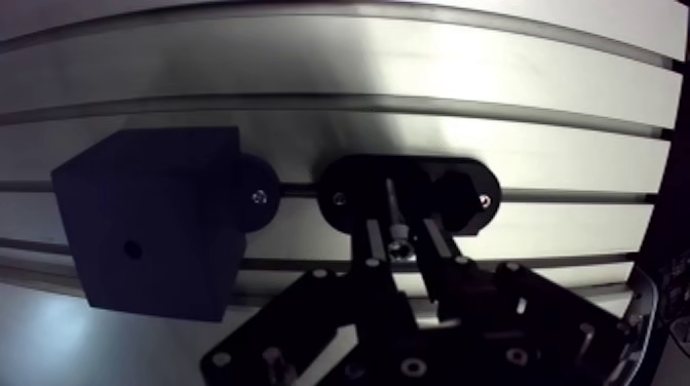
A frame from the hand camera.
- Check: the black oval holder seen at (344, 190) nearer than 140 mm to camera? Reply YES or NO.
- NO
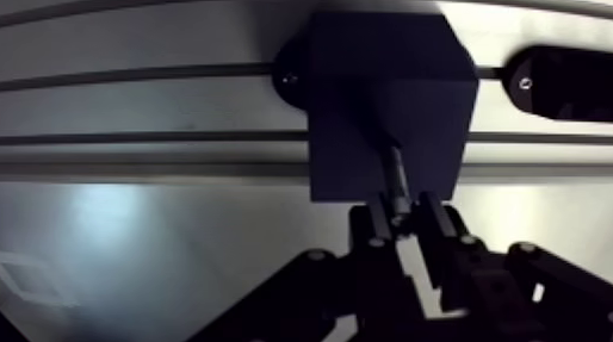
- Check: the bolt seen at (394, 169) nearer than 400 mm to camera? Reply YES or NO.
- YES
